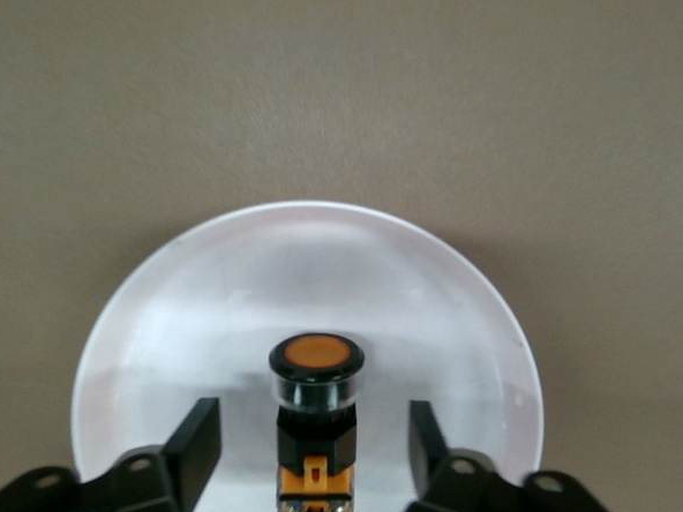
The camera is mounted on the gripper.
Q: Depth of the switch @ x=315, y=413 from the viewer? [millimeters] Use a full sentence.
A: Relative to the camera, the switch @ x=315, y=413 sits at a depth of 149 mm.
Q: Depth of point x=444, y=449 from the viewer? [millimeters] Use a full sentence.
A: Relative to the camera, point x=444, y=449 sits at a depth of 122 mm.
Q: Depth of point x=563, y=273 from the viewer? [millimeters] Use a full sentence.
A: Relative to the camera, point x=563, y=273 sits at a depth of 188 mm.
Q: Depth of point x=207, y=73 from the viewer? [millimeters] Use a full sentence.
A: Relative to the camera, point x=207, y=73 sits at a depth of 179 mm.
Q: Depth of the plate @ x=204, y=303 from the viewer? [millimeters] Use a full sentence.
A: Relative to the camera, the plate @ x=204, y=303 sits at a depth of 182 mm.
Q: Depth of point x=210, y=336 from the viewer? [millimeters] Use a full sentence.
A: Relative to the camera, point x=210, y=336 sits at a depth of 185 mm.
